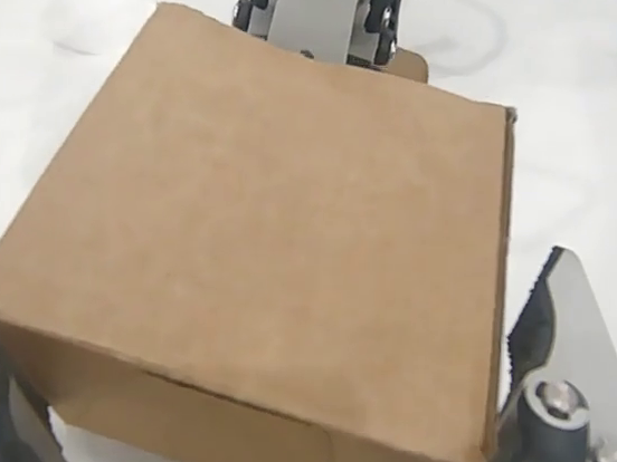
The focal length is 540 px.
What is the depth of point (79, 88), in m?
0.208
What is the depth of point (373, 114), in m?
0.110
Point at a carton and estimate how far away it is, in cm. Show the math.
Location: (259, 256)
Endpoints: (36, 185), (502, 331)
Apparent span = √((502 - 36)² + (331 - 185)²) = 488 px
Physical span ≈ 8.1 cm
Distance = focal length × physical span / apparent span = 540 × 8.1 / 488 = 9.0 cm
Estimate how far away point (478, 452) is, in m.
0.074
